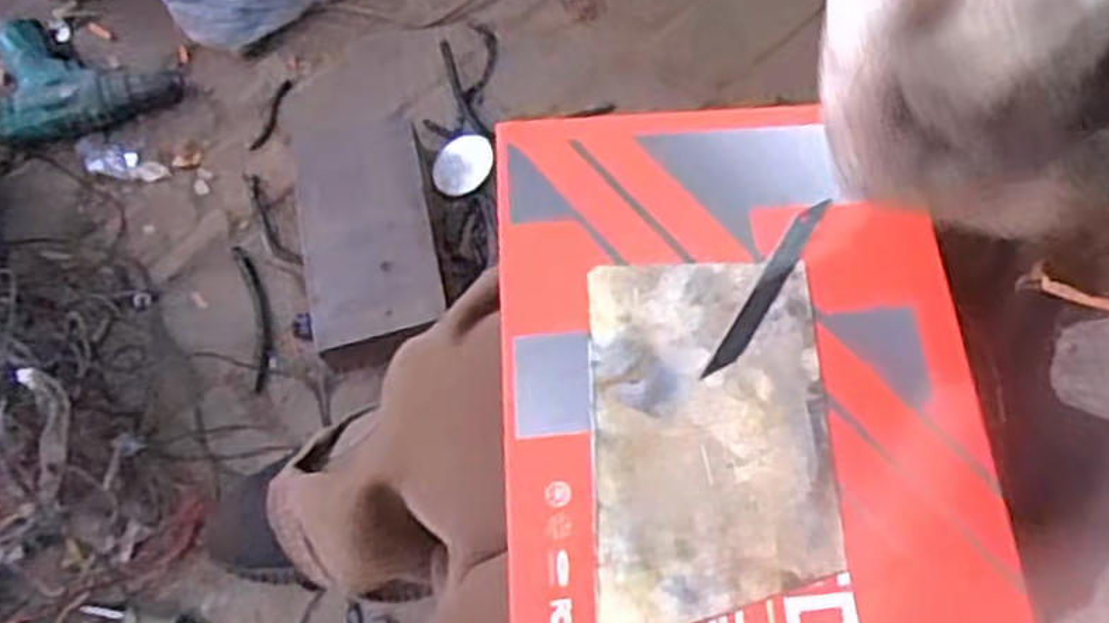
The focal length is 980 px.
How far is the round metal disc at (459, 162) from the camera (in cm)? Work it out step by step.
Edge pixels: (463, 134), (463, 197)
Real span ≈ 6.2 cm
Apparent span = 197 − 134 = 63 px
Depth = focal length × real span / apparent span = 980 × 6.2 / 63 = 96.4 cm
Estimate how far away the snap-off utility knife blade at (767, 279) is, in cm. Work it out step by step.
Edge pixels: (819, 202), (715, 373)
Real span ≈ 6.7 cm
Apparent span = √((819 − 715)² + (373 − 202)²) = 200 px
Depth = focal length × real span / apparent span = 980 × 6.7 / 200 = 32.8 cm
